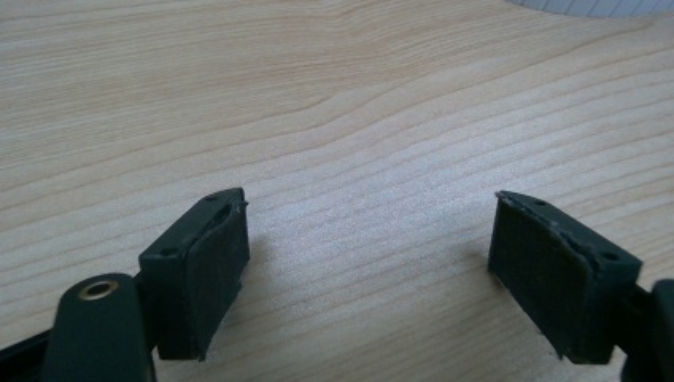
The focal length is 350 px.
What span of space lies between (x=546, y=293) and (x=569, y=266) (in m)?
0.01

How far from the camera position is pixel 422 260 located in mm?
111

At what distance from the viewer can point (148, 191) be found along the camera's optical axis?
0.12 metres

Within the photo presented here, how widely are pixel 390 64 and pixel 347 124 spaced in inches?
1.52

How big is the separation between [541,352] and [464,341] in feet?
0.07

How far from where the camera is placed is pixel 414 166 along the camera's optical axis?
127 millimetres

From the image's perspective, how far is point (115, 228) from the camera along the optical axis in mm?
113

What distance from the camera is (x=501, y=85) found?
5.75 inches

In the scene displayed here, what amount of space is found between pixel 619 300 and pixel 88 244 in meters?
0.14

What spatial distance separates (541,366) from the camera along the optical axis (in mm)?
97

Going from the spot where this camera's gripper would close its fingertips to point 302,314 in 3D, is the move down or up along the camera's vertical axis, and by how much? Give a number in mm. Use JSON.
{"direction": "down", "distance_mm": 29}

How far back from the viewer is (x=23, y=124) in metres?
0.13

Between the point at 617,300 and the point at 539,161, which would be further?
the point at 539,161

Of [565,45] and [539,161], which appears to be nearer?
[539,161]

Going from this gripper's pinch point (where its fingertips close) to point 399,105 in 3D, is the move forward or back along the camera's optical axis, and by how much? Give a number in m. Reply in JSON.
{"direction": "forward", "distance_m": 0.026}

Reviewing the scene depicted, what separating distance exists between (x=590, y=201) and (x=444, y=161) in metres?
0.05

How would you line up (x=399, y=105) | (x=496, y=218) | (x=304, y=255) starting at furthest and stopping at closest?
1. (x=399, y=105)
2. (x=304, y=255)
3. (x=496, y=218)

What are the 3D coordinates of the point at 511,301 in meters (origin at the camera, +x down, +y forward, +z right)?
(0.034, 0.106, 0.053)

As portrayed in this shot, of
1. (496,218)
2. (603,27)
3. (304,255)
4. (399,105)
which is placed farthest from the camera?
(603,27)

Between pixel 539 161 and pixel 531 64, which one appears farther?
pixel 531 64

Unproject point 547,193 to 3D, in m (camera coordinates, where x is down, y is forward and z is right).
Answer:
(0.001, 0.123, 0.075)

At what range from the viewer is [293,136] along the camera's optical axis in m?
0.13

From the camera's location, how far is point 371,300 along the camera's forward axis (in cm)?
10.5

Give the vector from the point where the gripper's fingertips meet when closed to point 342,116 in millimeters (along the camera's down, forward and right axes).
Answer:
(-37, 23, -7)

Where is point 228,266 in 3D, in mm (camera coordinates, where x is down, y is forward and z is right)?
(17, 79, -25)

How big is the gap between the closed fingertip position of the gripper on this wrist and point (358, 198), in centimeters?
0.9

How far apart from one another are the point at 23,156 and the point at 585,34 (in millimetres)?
243
